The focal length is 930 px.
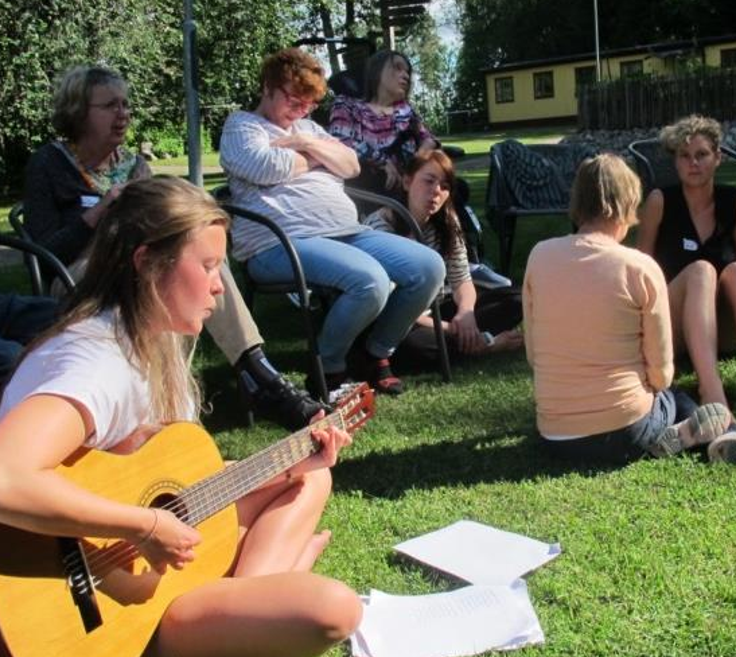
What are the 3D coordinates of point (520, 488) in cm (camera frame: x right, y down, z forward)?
(51, 54, 311)

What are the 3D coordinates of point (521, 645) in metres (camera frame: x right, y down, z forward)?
(0.36, 0.75, 2.16)

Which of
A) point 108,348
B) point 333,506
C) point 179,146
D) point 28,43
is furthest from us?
point 179,146

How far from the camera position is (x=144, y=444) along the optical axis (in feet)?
6.58

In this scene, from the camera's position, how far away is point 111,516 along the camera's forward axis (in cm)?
174

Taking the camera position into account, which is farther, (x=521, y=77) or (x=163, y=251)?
(x=521, y=77)

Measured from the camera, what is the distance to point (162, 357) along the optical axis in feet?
6.65

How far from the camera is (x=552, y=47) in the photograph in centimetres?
5043

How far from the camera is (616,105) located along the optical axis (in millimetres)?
23671

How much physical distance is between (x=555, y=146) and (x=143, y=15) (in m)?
10.6

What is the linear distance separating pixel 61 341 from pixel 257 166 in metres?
2.40

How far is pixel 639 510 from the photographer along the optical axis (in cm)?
286

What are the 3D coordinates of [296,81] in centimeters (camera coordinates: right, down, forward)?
(-32, -111, 419)

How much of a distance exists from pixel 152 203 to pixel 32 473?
665 millimetres

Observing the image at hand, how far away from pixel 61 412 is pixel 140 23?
15.0 m

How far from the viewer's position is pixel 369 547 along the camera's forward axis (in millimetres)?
2753

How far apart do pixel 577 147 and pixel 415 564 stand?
5.31 meters

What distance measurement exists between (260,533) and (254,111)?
8.70ft

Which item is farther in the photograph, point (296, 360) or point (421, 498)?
point (296, 360)

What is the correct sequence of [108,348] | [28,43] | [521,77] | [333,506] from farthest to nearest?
[521,77]
[28,43]
[333,506]
[108,348]

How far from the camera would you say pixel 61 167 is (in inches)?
145

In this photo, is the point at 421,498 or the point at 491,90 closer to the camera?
the point at 421,498

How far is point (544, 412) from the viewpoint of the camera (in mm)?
3316
